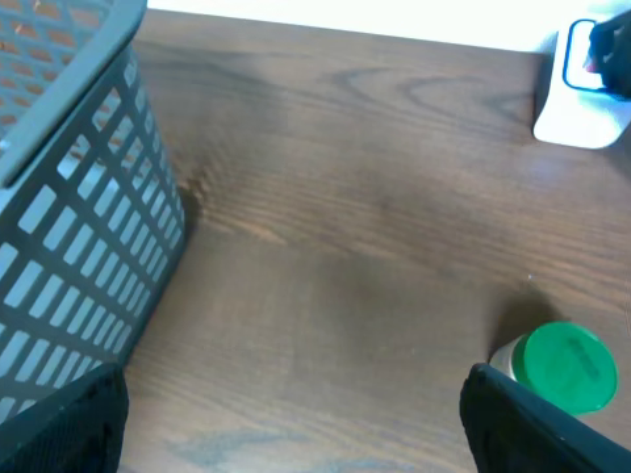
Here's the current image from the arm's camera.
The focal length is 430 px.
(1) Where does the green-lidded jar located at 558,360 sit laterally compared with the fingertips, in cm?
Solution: 20.1 centimeters to the right, more or less.
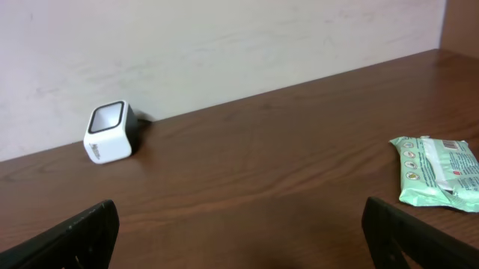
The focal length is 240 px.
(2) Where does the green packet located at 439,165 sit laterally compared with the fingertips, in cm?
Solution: 22.8 centimeters to the right, more or less.
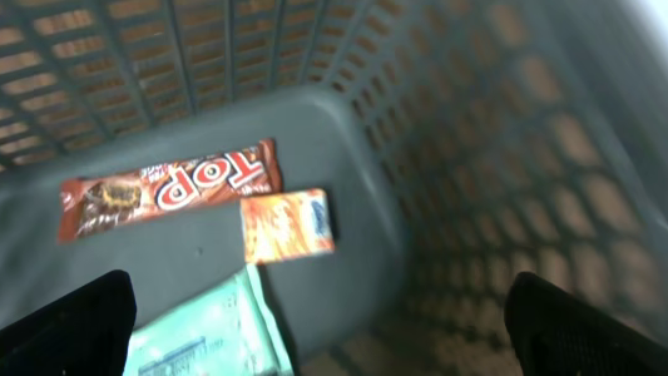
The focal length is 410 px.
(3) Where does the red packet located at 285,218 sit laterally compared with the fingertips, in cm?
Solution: 2.8 centimeters to the left, more or less.
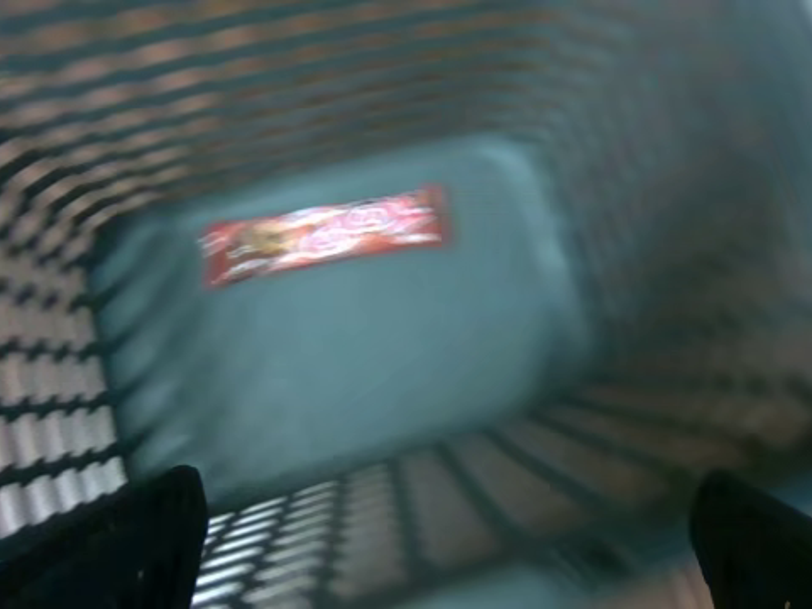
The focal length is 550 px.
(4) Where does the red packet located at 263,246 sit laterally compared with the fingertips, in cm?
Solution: 13.6 centimeters to the left, more or less.
